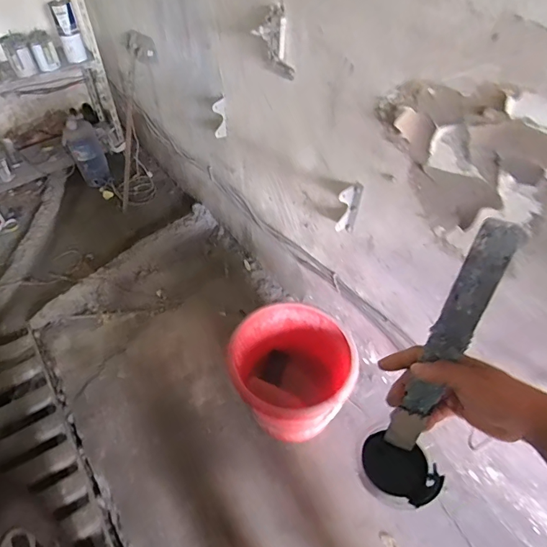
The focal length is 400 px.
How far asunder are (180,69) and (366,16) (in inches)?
41.31

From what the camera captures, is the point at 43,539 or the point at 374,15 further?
the point at 43,539

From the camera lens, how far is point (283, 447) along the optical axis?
4.516 ft

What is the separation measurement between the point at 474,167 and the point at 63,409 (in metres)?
1.55

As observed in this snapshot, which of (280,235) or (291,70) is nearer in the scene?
(291,70)

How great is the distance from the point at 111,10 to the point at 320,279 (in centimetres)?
169.0

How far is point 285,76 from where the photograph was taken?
1106mm

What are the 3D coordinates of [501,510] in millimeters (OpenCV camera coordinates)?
(683, 719, 1280)

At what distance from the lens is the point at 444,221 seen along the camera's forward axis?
903mm

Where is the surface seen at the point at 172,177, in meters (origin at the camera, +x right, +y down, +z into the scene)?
(-0.625, -0.587, 2.423)

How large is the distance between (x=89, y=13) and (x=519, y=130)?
2.27 meters

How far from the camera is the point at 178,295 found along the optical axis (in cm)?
187.3

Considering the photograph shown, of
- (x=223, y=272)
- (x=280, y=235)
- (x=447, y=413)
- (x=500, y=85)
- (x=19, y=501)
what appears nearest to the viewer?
(x=447, y=413)

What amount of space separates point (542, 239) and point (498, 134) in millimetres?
204

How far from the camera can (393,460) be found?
450 mm

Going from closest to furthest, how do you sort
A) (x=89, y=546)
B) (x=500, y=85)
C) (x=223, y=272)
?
(x=500, y=85)
(x=89, y=546)
(x=223, y=272)

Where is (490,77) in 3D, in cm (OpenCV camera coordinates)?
(35.3, -32.3, 70.3)

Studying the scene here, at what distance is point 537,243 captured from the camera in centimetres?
77.7

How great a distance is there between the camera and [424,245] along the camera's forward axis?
1.00 metres

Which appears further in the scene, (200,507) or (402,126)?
(200,507)

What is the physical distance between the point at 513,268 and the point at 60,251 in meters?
1.98

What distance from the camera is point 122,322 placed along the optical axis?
5.782 ft

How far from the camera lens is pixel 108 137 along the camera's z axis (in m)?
2.55
